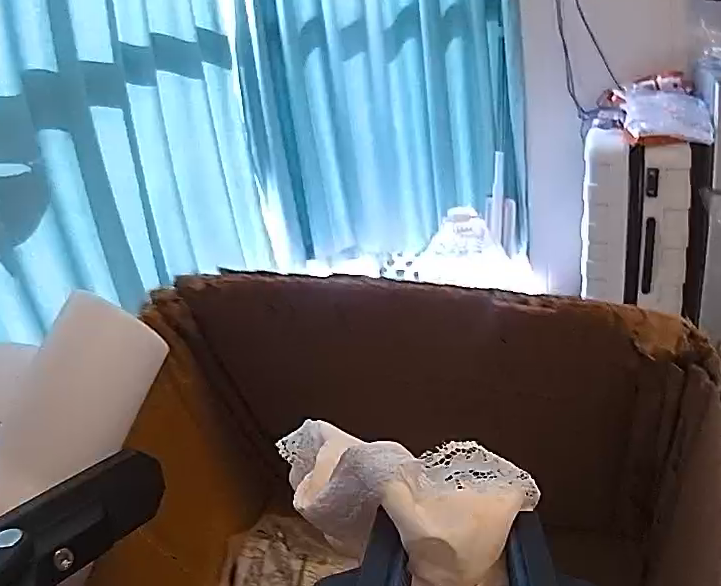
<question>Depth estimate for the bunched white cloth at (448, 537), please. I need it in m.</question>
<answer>0.102 meters</answer>
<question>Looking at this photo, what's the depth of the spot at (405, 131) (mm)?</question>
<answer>2062 millimeters</answer>
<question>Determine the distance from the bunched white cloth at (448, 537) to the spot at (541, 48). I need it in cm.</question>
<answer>186.4 centimeters</answer>
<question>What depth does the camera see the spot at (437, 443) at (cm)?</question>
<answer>26.0 centimeters</answer>
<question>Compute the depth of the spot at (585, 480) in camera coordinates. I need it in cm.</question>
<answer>24.3 centimeters</answer>
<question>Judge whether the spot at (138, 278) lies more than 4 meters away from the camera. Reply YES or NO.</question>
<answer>NO</answer>
